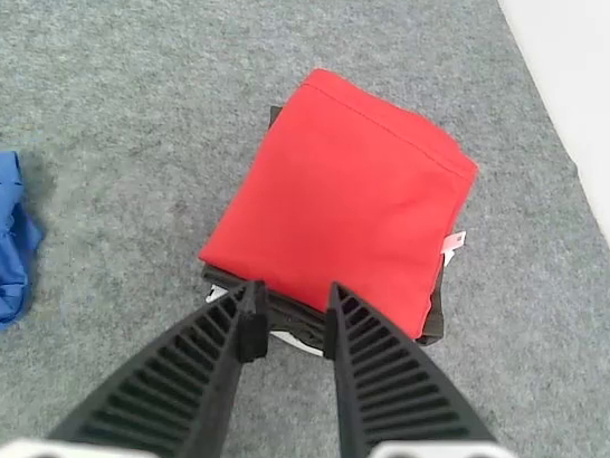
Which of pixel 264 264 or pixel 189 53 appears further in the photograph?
pixel 189 53

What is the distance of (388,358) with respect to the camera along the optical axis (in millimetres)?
104

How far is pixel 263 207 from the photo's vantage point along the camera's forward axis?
1.034 ft

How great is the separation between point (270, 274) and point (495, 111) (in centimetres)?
30.3

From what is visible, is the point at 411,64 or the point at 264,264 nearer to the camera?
the point at 264,264

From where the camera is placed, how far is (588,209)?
0.474m

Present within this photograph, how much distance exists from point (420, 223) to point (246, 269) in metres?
0.121

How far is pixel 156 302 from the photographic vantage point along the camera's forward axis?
32.1cm

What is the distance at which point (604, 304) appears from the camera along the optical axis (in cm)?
44.0

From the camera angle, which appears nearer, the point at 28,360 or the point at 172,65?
the point at 28,360

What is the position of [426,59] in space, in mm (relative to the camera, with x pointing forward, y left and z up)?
(479, -115, 160)

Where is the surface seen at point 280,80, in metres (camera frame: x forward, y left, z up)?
(0.415, 0.020, 0.123)

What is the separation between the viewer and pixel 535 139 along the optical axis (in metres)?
0.486

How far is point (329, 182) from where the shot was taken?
1.087 ft

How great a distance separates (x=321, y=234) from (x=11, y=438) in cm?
20.5

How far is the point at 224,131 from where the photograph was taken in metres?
0.381

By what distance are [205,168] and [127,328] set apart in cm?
12.4

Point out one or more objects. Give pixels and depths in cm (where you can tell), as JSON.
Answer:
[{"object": "dark garment", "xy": [269, 315]}, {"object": "folded red shirt", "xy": [341, 208], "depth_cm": 32.7}]
